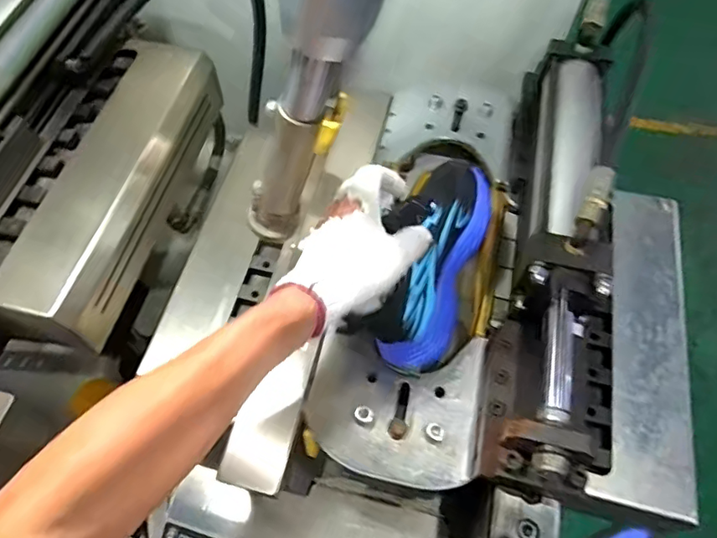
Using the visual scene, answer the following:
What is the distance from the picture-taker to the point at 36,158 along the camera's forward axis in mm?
528

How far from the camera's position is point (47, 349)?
78.3 centimetres

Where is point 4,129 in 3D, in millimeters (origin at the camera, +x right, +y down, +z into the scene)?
(-342, -135, 493)

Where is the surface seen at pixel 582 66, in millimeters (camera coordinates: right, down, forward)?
(247, -225, 618)

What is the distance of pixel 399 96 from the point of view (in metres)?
0.712

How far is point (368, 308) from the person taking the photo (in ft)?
1.514

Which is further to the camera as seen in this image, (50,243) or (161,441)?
(50,243)

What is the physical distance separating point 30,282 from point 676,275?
651 millimetres

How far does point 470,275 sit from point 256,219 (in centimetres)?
30.5

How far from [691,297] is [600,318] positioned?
4.615ft

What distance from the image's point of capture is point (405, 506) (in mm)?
563

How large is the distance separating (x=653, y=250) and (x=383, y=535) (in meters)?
0.429

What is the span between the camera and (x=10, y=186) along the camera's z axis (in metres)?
0.502

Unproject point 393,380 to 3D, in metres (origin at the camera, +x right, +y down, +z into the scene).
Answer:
(0.032, 0.108, 0.520)

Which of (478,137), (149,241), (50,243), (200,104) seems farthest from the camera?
(478,137)

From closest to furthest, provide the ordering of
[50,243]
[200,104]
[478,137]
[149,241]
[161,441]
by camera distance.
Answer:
[161,441], [50,243], [149,241], [200,104], [478,137]

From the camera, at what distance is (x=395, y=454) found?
0.489 metres

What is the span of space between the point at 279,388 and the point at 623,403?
1.081 feet

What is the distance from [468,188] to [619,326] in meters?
0.211

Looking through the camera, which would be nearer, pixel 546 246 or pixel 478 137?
pixel 546 246

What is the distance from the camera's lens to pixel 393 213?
477 millimetres

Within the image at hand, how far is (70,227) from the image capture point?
0.485m

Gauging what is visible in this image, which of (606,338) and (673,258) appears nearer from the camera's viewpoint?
(606,338)
